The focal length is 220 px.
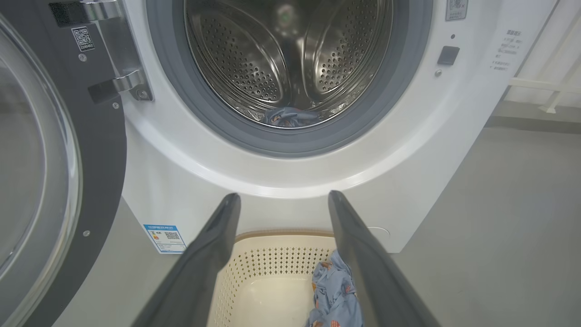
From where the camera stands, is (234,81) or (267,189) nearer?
(234,81)

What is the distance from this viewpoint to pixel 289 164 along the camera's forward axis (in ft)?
1.248

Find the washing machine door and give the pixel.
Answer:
(97, 181)

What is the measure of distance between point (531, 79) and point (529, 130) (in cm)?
27.4

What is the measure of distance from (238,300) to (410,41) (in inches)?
20.95

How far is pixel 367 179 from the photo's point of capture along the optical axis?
0.384 metres

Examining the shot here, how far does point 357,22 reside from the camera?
279 millimetres

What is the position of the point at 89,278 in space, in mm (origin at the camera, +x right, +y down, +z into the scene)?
(-434, 258, 466)

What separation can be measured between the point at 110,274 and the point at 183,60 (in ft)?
1.646

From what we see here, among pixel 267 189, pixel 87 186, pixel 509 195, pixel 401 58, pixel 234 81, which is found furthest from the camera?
pixel 509 195

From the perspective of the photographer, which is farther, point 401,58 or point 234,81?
point 234,81

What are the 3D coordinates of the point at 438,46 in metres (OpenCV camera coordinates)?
(0.185, -0.141, 0.271)

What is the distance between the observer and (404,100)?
0.316 m

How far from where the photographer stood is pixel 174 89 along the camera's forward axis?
29.0 centimetres

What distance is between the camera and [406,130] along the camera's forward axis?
0.342 meters

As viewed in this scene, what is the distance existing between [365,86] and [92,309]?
0.648 meters

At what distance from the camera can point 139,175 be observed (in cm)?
35.9

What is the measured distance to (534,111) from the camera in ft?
3.994
